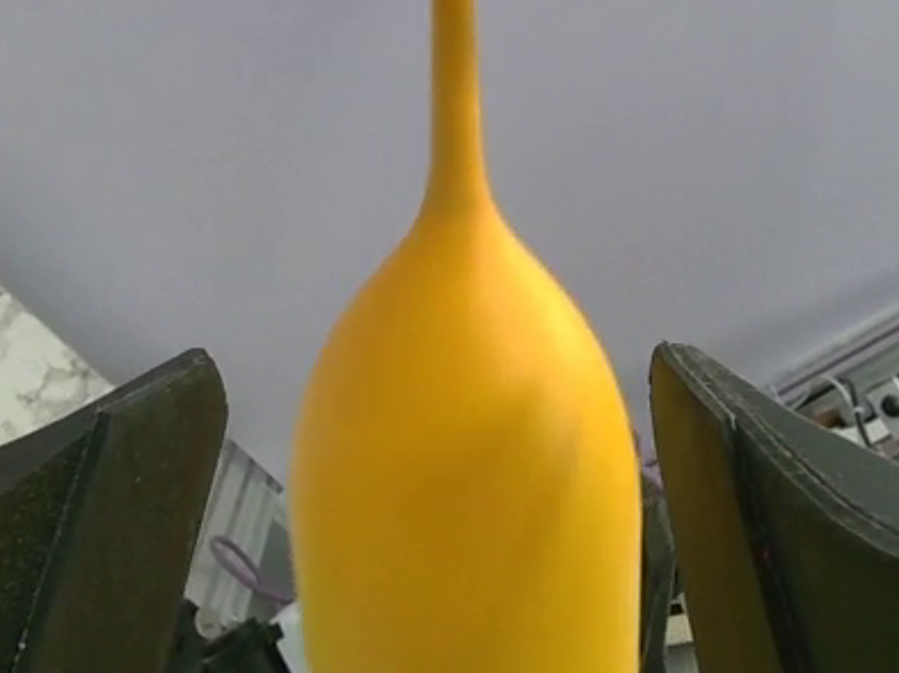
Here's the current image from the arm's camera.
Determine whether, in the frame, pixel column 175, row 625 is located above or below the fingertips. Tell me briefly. In the frame, pixel column 175, row 625 is below the fingertips.
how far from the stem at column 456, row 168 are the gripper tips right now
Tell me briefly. 3.5 centimetres.
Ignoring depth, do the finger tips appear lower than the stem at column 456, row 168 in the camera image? Yes.
